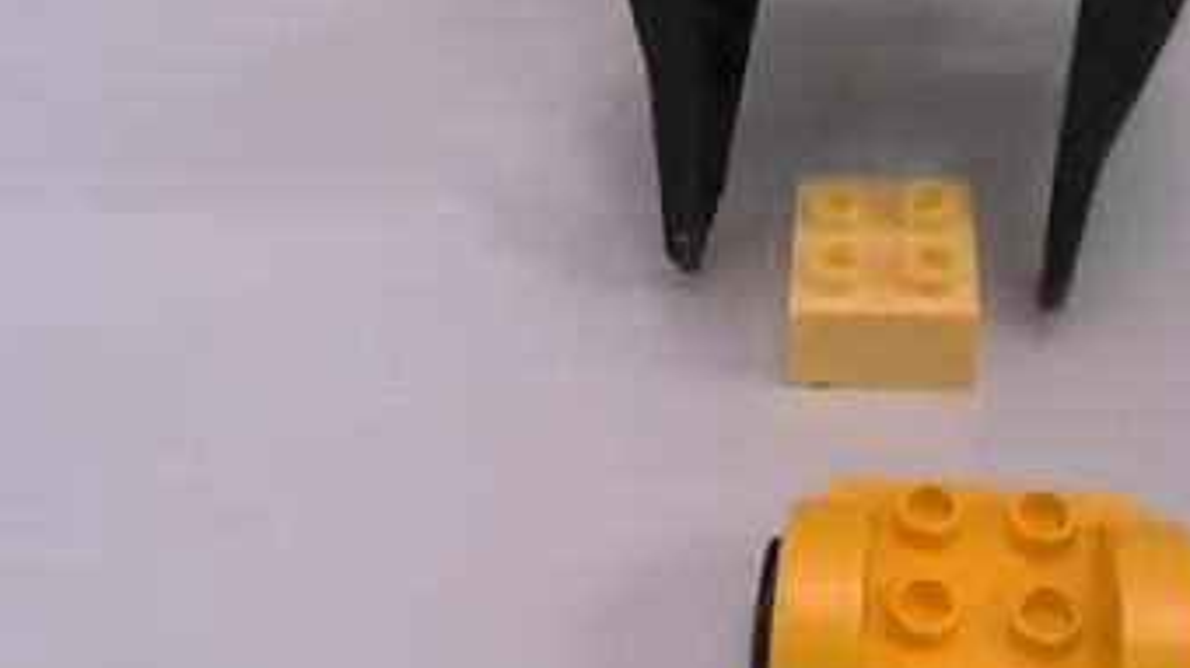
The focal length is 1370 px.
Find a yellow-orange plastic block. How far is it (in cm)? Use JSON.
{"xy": [887, 313], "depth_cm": 23.1}
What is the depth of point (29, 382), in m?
0.24
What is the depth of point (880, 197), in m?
0.25
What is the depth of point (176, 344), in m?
0.25
